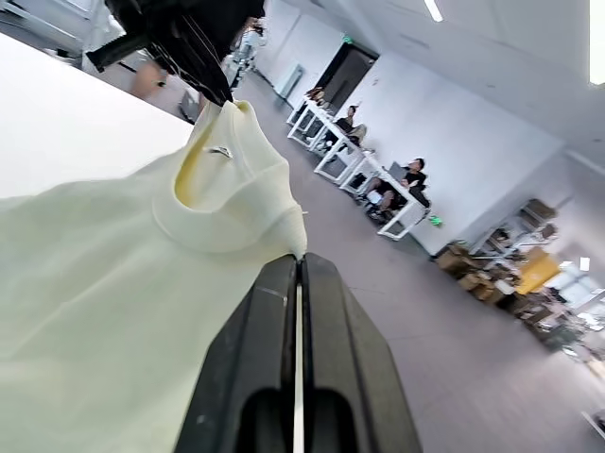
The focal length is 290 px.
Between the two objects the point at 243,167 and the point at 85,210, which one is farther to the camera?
the point at 85,210

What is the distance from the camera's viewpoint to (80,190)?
9.00 inches

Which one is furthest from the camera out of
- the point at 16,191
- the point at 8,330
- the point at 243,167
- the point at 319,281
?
the point at 16,191

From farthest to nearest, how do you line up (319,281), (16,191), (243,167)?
(16,191) > (243,167) > (319,281)

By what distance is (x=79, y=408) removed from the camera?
178 millimetres

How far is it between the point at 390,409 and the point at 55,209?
0.925 feet

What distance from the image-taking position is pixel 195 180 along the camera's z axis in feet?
0.537

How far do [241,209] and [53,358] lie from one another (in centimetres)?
18.0

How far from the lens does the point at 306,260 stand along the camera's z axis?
0.281 feet

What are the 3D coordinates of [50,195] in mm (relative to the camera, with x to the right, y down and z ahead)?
(-207, -38, 235)

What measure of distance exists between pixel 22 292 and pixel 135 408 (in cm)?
12.3

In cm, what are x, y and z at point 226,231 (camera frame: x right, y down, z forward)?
(-3.2, -0.4, 12.2)

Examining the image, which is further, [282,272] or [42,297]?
[42,297]

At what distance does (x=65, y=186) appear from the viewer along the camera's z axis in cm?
23.9

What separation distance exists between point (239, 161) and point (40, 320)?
0.184 m

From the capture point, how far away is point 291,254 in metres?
0.092

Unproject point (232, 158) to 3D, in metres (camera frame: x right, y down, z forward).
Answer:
(-0.036, -0.044, 0.150)

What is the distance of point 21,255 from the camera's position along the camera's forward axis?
21.7 cm

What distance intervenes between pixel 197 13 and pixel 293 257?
0.227 m

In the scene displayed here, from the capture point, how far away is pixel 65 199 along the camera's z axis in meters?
0.229

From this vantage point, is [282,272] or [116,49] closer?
[282,272]

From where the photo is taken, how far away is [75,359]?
0.186 m

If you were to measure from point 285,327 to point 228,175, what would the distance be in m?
0.107
